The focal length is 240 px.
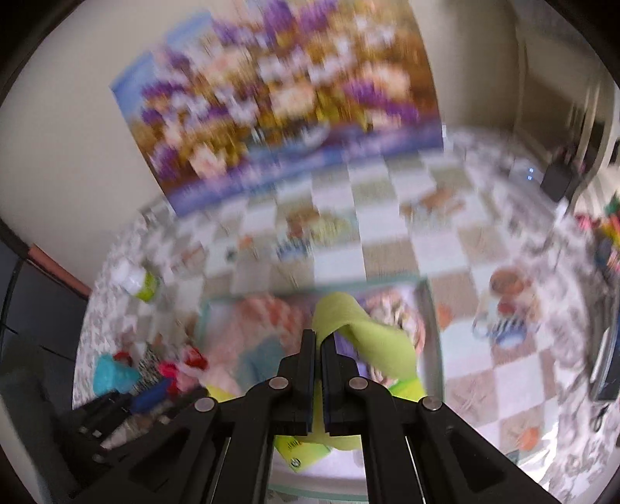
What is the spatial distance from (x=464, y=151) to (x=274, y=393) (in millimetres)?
470

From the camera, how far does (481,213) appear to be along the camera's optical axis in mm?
271

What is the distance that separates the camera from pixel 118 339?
0.395 metres

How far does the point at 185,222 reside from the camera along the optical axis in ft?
1.612

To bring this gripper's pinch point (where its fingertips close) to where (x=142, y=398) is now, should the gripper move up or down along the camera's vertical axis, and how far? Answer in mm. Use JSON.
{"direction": "down", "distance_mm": 64}

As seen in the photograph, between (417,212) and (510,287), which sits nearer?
(510,287)

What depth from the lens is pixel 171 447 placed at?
0.048 m

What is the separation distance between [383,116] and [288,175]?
0.205 meters

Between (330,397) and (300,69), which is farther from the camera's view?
(300,69)

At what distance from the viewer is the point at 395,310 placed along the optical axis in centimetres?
22.9

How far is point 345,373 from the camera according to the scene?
3.44 inches

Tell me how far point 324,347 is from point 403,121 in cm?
39.3

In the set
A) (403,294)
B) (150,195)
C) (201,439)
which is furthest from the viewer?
(150,195)

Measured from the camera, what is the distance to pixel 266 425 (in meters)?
0.060

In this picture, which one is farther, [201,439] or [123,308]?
[123,308]

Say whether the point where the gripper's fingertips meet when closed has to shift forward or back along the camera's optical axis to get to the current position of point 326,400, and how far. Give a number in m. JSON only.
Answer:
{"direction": "back", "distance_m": 0.056}

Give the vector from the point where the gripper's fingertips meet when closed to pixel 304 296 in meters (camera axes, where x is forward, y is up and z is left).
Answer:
(0.160, 0.008, 0.013)

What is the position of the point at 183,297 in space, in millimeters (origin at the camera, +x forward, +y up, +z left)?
(376, -44, 231)

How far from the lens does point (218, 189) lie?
445 mm

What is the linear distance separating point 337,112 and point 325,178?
12.1cm

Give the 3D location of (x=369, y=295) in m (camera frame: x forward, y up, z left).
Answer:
(0.266, -0.026, -0.063)

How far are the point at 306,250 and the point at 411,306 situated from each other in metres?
0.163

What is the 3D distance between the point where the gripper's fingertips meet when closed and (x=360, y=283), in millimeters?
144

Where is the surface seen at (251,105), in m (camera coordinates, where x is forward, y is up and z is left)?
(0.323, 0.287, 0.107)

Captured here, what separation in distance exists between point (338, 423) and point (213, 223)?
45.8 centimetres

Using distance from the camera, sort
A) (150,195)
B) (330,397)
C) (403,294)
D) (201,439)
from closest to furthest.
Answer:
(201,439) < (330,397) < (403,294) < (150,195)

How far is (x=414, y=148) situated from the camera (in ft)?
1.162
